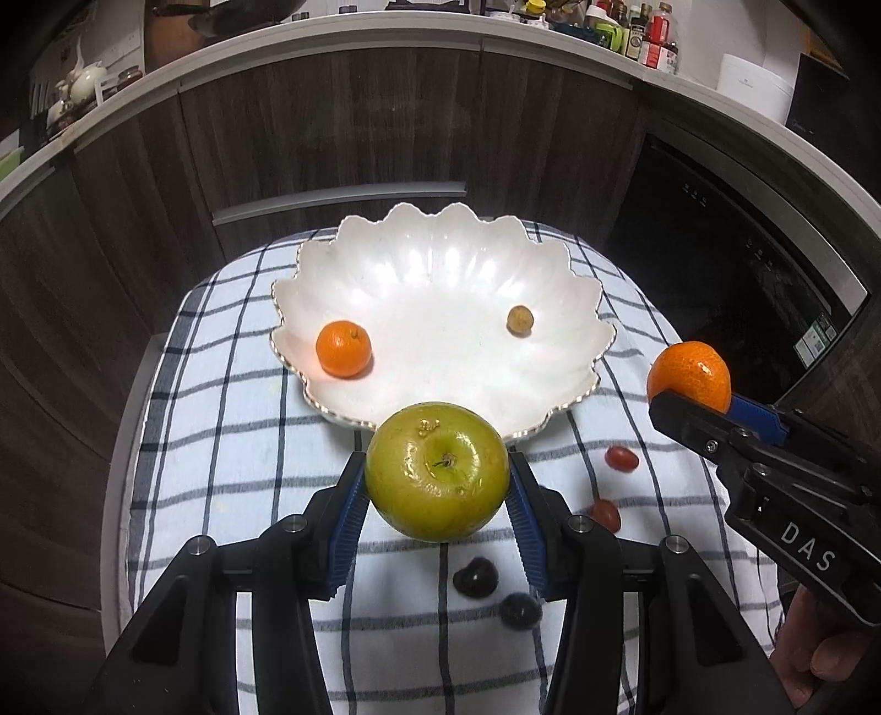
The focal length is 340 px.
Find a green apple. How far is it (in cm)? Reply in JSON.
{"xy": [435, 470], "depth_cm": 9.3}
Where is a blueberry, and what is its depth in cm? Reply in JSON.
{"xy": [478, 579], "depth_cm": 17.8}
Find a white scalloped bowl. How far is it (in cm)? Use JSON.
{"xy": [433, 286], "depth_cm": 35.5}
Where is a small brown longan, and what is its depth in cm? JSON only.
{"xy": [521, 321], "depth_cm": 30.3}
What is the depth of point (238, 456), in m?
0.23
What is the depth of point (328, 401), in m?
0.22
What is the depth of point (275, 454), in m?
0.24
